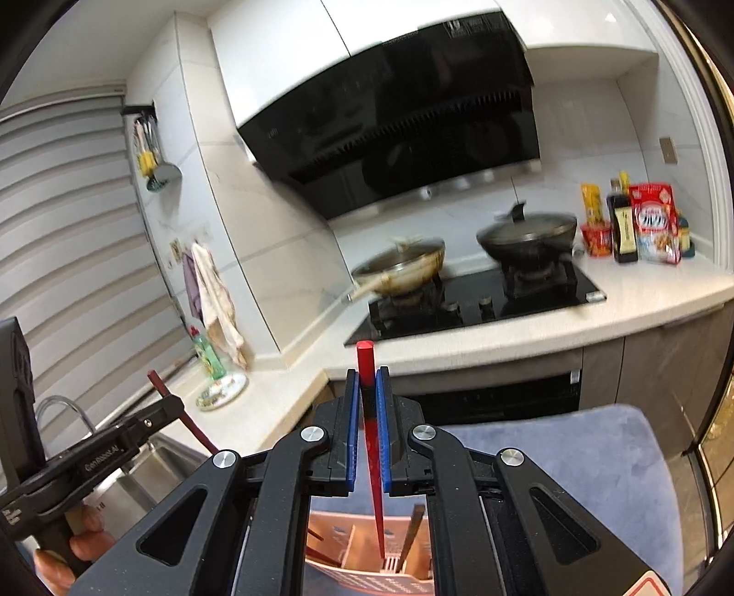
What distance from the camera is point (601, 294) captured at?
53.8 cm

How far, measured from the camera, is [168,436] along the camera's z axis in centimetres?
65.4

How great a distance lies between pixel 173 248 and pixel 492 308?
1.07 meters

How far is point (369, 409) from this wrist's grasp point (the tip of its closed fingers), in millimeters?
11

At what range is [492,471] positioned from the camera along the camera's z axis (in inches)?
2.63

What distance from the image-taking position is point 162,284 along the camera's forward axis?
0.91 m

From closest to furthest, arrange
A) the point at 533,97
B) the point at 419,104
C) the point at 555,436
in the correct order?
the point at 555,436 → the point at 419,104 → the point at 533,97

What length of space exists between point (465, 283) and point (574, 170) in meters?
0.65

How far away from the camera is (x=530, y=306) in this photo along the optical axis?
651 millimetres

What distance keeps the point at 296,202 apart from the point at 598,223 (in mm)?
1154

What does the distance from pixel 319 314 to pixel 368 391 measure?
94.9 centimetres

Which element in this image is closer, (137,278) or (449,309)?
(449,309)

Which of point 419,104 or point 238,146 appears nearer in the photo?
point 419,104

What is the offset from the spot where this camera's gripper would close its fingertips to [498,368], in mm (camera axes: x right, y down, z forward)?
(299, 104, 472)

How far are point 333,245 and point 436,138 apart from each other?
0.64m

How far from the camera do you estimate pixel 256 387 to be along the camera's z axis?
0.80 metres

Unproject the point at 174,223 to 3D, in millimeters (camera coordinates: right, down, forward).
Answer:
(-676, -295, 788)

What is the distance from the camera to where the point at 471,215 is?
1.01 metres

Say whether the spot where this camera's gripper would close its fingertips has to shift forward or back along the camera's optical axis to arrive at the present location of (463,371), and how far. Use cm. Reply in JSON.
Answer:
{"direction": "forward", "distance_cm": 50.7}

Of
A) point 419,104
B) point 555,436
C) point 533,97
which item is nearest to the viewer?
point 555,436

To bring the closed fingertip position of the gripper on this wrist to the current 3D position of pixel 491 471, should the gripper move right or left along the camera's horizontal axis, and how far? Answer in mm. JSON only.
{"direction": "right", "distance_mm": 34}

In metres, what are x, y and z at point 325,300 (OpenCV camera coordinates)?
(-0.167, -0.032, 1.105)

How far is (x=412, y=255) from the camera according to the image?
0.83m

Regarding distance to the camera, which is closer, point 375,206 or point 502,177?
point 502,177

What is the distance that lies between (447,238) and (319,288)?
54.3 cm

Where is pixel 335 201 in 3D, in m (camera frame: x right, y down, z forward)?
(-0.131, -0.422, 1.060)

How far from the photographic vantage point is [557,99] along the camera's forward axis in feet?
2.21
